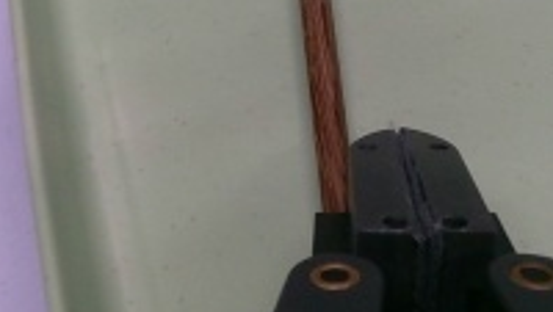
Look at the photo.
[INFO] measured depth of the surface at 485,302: 6.9cm
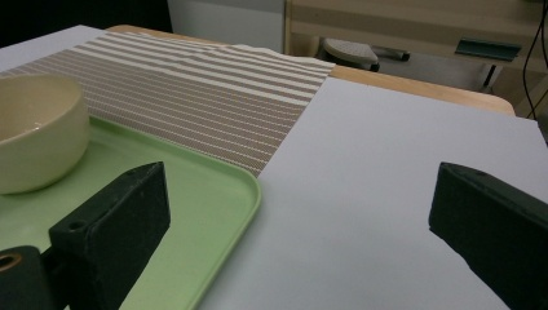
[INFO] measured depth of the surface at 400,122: 32.9cm
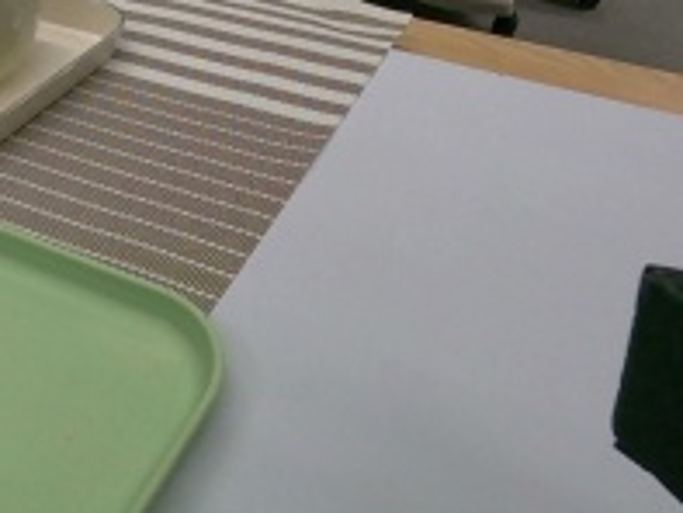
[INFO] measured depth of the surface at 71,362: 22.8cm
